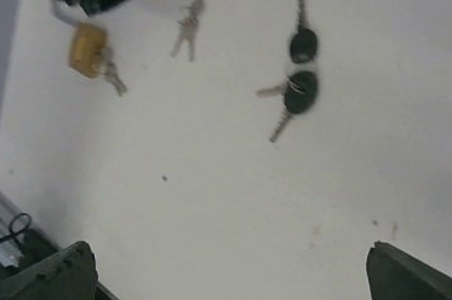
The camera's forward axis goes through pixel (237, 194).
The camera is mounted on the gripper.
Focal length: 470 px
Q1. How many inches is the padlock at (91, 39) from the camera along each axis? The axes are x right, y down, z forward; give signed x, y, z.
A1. (-6.7, -7.2, 21.8)

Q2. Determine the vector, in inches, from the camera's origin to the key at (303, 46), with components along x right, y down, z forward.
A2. (2.2, -4.9, 15.5)

